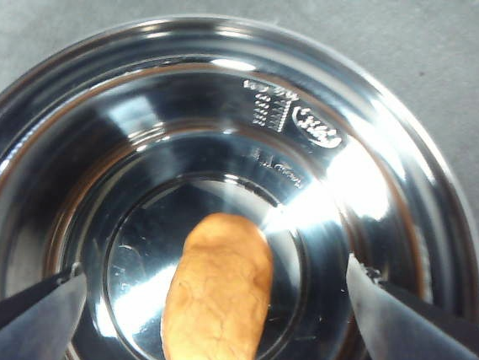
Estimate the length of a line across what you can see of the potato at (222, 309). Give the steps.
Real size ≈ 5.1 cm
Endpoints: (165, 303), (266, 315)
Apparent size = √((266 - 165)² + (315 - 303)²) = 102 px
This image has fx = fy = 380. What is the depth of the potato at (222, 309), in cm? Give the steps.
Depth = focal length × real size / apparent size = 380 × 5.1 / 102 = 19.0 cm
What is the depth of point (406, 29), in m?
0.314
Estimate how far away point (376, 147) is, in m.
0.173
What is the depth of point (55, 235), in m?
0.224
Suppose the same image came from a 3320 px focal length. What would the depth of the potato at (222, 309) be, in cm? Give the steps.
Depth = focal length × real size / apparent size = 3320 × 5.1 / 102 = 166.0 cm
